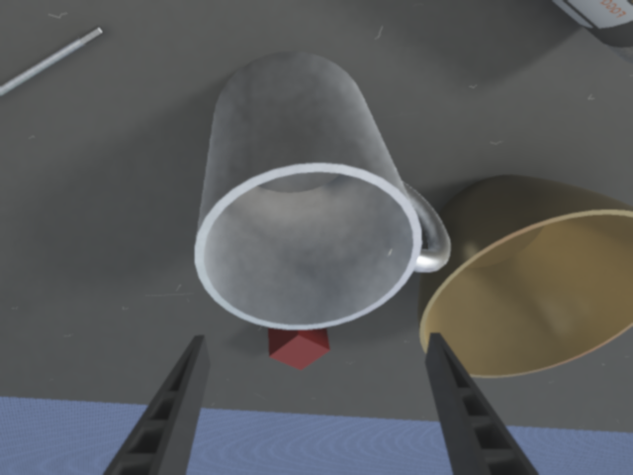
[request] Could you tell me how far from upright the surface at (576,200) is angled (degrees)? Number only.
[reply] 14
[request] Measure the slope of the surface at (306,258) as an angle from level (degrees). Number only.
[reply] 90
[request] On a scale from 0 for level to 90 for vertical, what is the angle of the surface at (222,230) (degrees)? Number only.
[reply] 90
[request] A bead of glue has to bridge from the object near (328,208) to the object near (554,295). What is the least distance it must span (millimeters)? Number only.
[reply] 8
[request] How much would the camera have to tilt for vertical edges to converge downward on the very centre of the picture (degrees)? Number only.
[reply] 42
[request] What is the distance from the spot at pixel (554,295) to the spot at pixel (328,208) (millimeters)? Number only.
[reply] 173
